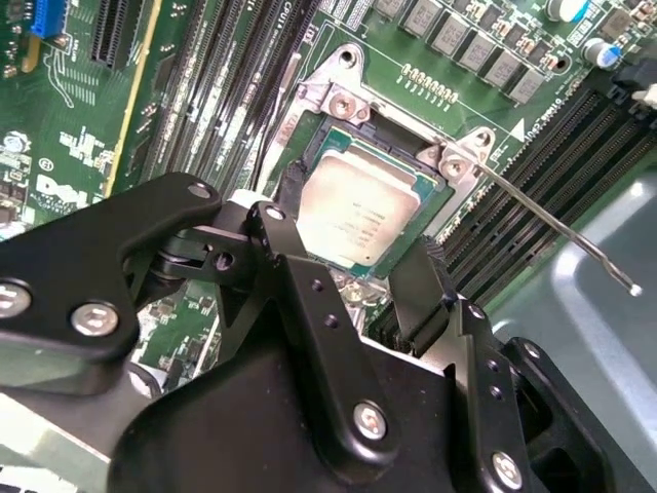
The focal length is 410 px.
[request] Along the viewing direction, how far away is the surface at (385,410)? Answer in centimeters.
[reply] Maybe 6.6 cm.
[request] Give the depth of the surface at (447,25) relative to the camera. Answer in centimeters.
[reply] Approximately 11.9 cm.
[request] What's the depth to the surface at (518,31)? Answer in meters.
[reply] Roughly 0.125 m.
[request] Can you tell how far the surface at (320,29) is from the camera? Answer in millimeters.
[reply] 126 mm, roughly.
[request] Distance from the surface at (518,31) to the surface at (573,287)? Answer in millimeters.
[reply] Looks like 103 mm.
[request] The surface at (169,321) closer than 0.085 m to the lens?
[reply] no
